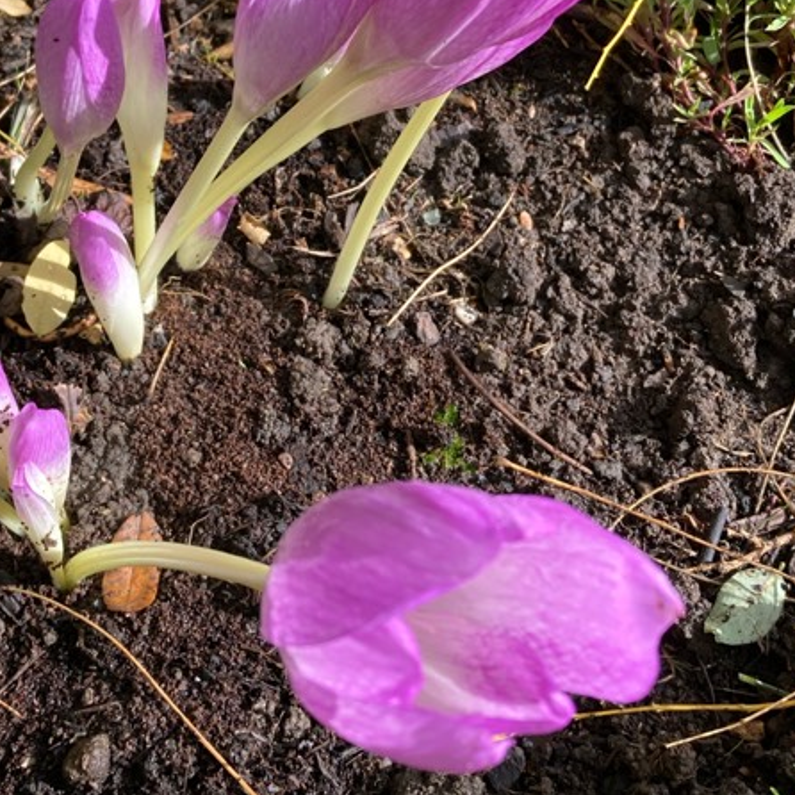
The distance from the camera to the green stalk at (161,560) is 0.357 m.
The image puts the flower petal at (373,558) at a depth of 0.291 m.
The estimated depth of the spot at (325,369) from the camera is 0.435 m.
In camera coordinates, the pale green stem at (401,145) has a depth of 0.402 m.
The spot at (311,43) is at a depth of 0.355 m.
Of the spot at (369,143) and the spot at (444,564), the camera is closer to the spot at (444,564).
